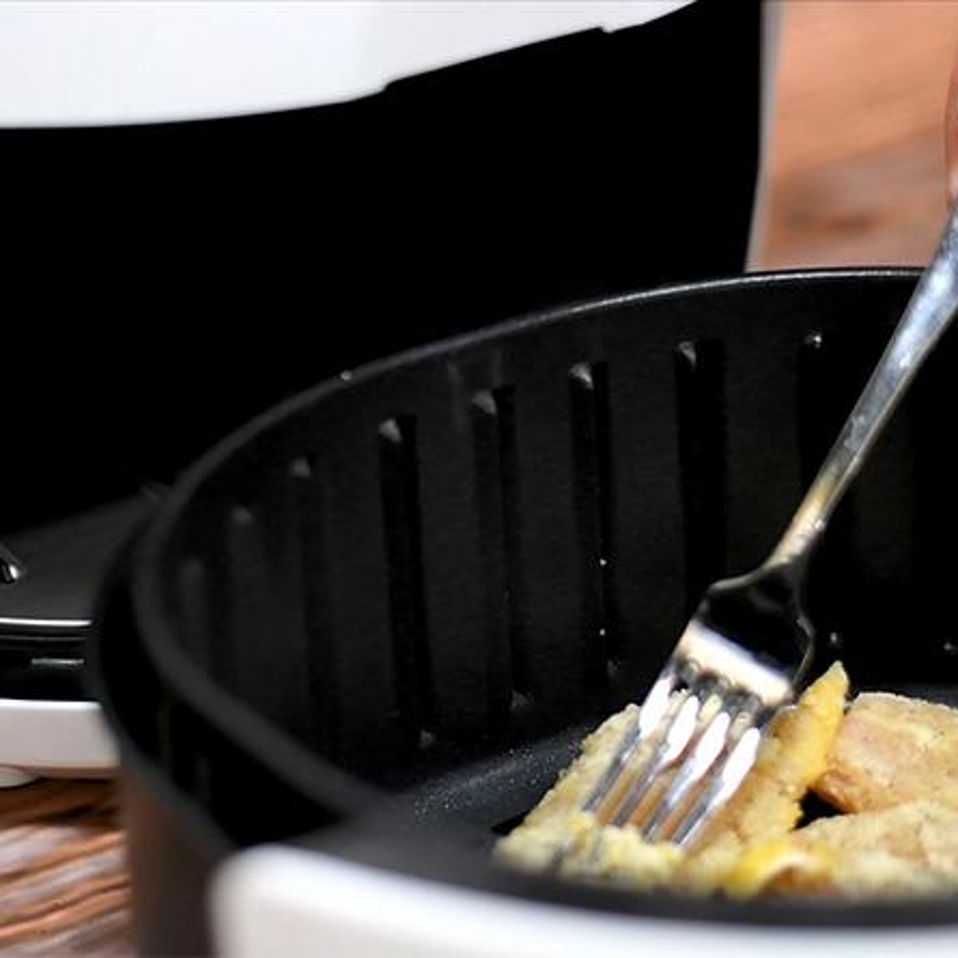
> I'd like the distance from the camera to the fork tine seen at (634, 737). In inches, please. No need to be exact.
23 inches
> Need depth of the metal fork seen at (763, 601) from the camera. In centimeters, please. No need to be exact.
59 centimeters
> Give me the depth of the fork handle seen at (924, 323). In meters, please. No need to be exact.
0.59 meters
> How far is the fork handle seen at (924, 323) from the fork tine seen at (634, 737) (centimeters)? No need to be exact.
9 centimeters
